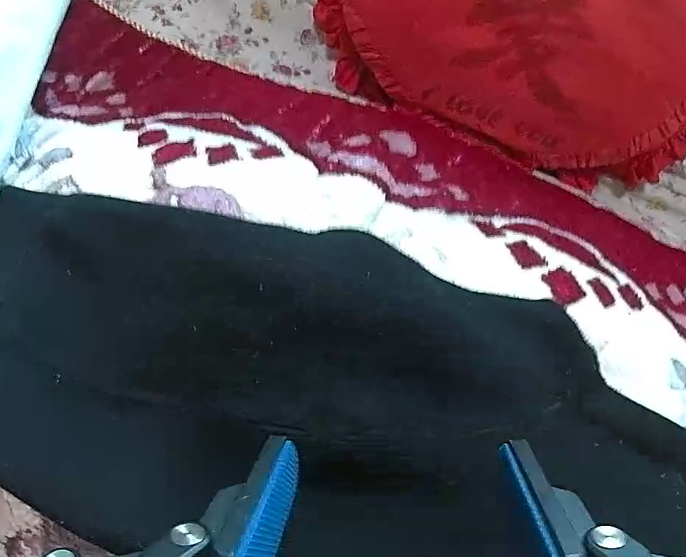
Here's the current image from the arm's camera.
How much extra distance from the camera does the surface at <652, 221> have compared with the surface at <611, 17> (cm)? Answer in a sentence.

My estimate is 15.8 cm.

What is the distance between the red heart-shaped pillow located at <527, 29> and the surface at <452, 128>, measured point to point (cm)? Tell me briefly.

About 12.4 cm apart.

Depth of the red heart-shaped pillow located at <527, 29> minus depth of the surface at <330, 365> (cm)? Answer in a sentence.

It's 15.9 cm deeper.

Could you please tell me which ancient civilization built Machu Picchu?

The Inca civilization

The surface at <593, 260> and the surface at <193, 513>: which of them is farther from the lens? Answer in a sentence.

The farther one is the surface at <593, 260>.

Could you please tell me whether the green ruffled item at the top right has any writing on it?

The ruffled item is actually red, and it does appear to have some faint writing on it.

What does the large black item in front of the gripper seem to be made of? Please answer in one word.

Fabric

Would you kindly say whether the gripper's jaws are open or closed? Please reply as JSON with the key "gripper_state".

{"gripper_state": "open"}

